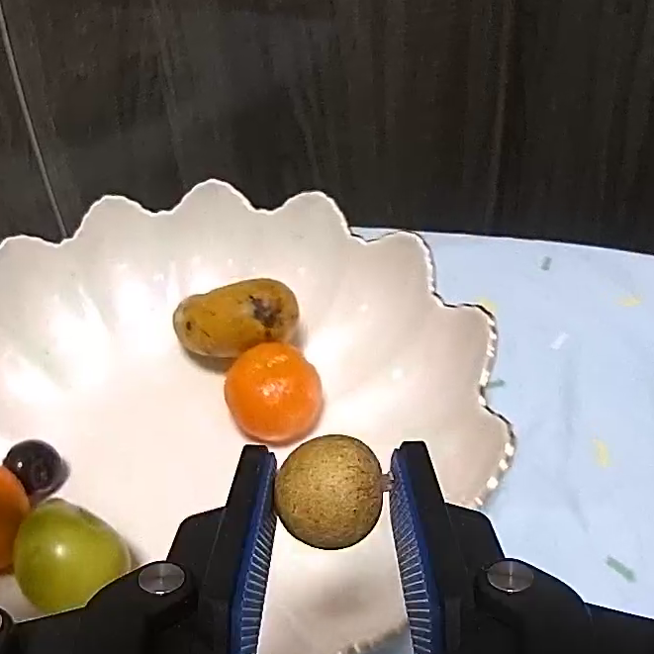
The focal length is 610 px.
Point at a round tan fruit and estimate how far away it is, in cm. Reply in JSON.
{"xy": [327, 491], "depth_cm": 10.5}
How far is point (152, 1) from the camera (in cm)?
38.9
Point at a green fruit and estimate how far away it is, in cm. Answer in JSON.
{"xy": [65, 555], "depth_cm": 19.4}
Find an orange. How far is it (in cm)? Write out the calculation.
Position in the image: (273, 392)
Endpoints: (230, 416), (317, 373)
Size in the image = √((317 - 230)² + (416 - 373)²) = 97 px
Actual size ≈ 4.4 cm
Distance from the camera = focal length · actual size / size in the image = 610 · 4.4 / 97 = 27.7 cm
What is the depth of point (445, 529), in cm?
8.8
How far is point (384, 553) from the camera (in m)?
0.223
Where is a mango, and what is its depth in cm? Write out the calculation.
Position in the image: (235, 317)
Endpoints: (176, 335), (296, 302)
Size in the image = √((296 - 176)² + (335 - 302)²) = 124 px
Actual size ≈ 6.3 cm
Distance from the camera = focal length · actual size / size in the image = 610 · 6.3 / 124 = 31.0 cm
